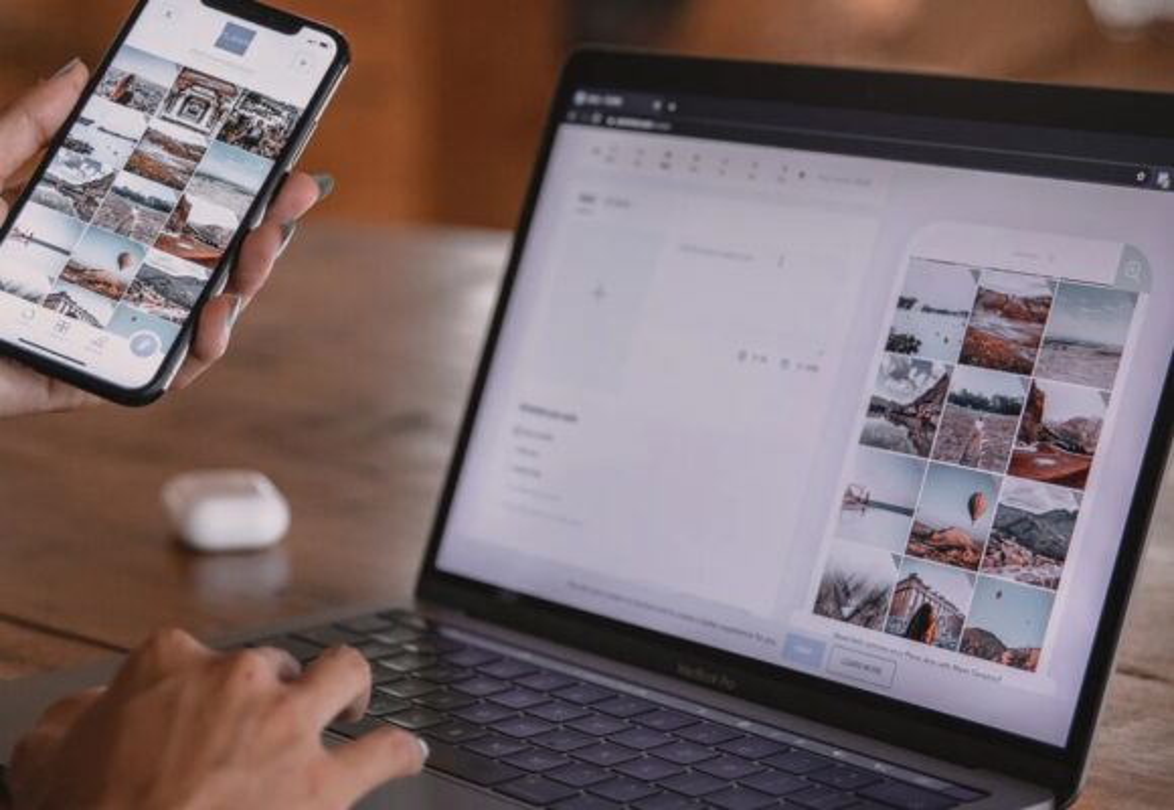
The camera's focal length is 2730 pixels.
Looking through the camera, the black keyboard key near column 470, row 766 is about 19.6 inches away.
Between the surface at column 766, row 574 and the black keyboard key near column 470, row 766, the distance is 3.1 inches.
The camera is separated from the surface at column 794, row 387 by 21.6 inches.
The surface at column 885, row 606 lies at roughly 20.6 inches from the camera.
